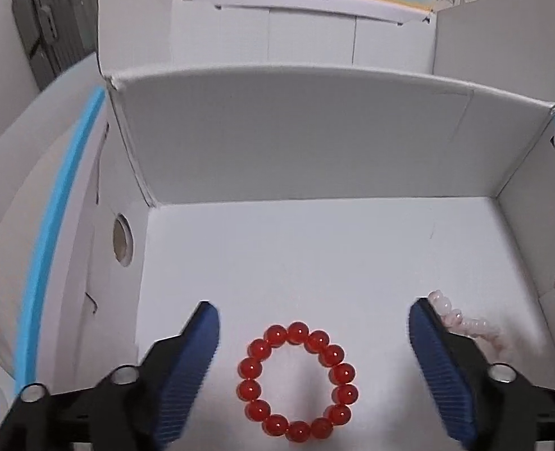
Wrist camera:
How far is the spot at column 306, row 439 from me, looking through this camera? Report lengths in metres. About 0.178 metres.
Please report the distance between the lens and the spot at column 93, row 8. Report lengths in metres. About 0.461 metres.
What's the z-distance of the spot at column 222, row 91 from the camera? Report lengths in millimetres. About 192 millimetres.
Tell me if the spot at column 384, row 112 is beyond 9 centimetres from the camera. Yes.
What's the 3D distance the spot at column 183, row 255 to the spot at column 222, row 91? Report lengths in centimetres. About 12.1 centimetres.
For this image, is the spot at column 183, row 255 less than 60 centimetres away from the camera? Yes.
